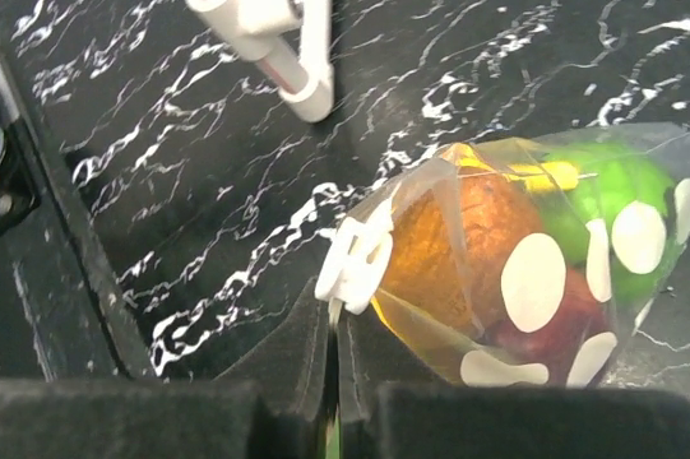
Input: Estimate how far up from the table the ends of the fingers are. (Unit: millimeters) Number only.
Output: 263
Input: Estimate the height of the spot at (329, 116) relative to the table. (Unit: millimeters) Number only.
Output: 0
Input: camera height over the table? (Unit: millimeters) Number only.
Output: 401
